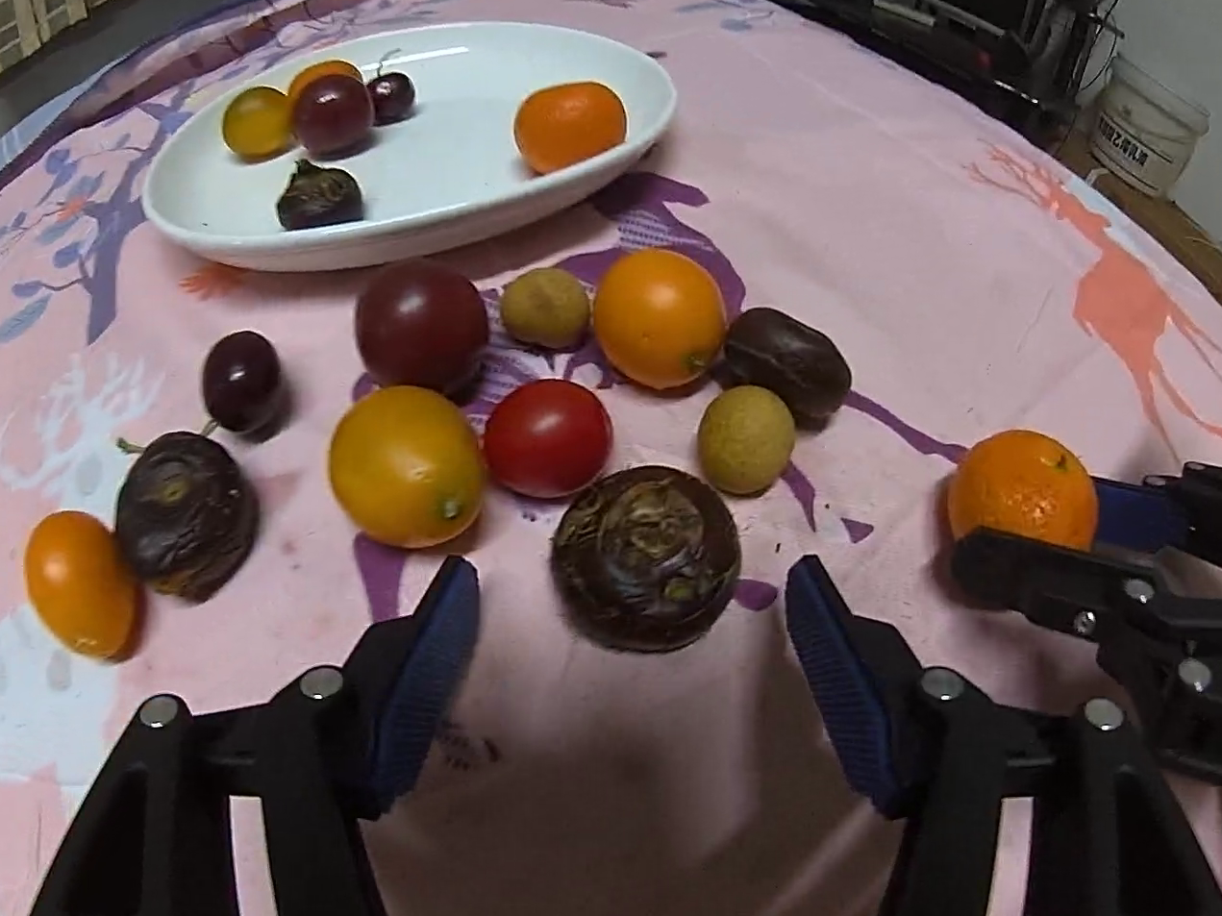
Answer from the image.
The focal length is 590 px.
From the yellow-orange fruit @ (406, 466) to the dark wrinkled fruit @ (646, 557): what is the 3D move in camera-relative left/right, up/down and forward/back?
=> 5.0 cm to the right, 1.9 cm down and 0.3 cm forward
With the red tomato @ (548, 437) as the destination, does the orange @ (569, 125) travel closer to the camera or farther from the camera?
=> closer
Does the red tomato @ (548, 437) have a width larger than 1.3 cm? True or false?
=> true
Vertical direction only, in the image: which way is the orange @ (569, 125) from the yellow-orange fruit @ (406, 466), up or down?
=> up
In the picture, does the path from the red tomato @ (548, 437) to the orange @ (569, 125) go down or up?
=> up
